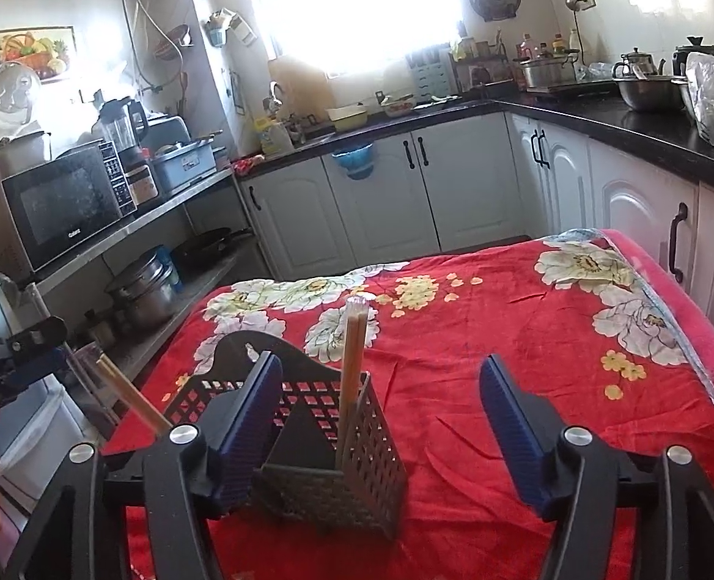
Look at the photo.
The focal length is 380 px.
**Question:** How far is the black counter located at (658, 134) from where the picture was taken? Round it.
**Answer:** 14 inches

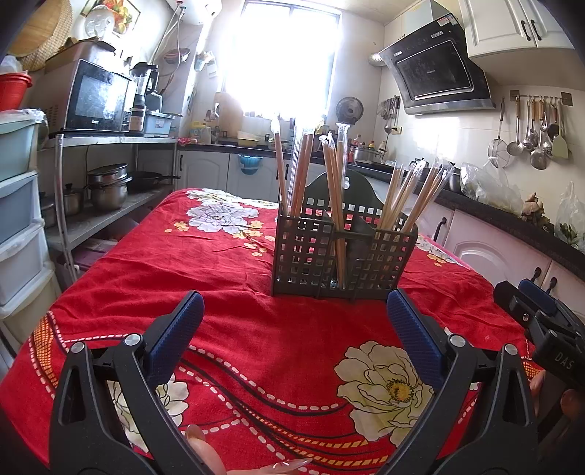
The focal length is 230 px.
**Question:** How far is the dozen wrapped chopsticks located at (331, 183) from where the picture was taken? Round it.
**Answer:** 9 inches

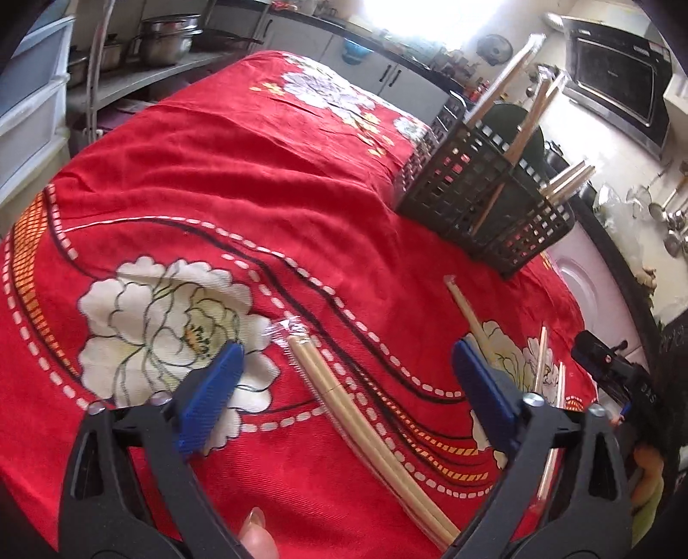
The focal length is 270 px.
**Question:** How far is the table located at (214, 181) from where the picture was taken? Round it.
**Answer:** 6 inches

